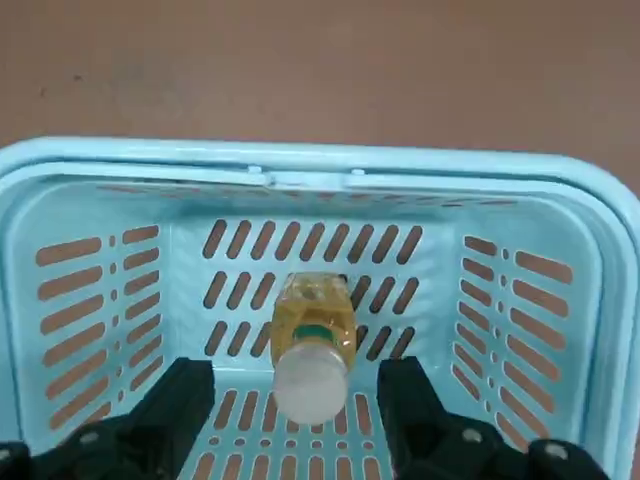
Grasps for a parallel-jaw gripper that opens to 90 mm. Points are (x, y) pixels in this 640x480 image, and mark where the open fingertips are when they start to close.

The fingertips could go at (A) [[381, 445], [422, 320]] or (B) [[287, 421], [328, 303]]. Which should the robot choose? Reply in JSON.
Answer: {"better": "B", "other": "misses"}

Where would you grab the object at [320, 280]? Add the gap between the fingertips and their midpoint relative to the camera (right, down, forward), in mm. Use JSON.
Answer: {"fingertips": [[253, 376], [371, 359]], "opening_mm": 70, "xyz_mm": [-6, 73, 228]}

